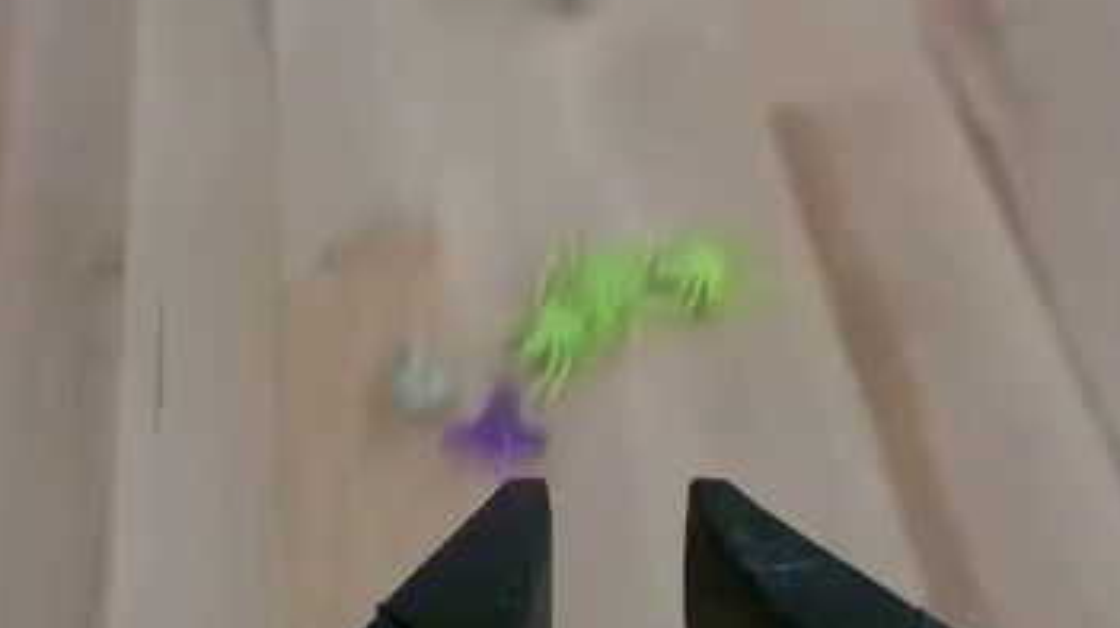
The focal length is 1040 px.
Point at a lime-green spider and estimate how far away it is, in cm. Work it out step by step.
Pixel: (697, 278)
Opposite edges: (652, 277), (738, 277)
Apparent size = 738 − 652 = 86 px
True size ≈ 2.0 cm
Distance from the camera = focal length × true size ÷ apparent size = 1040 × 2.0 ÷ 86 = 24.2 cm
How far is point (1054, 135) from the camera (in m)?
0.243
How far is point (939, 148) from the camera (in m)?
0.248
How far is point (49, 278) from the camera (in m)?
0.287
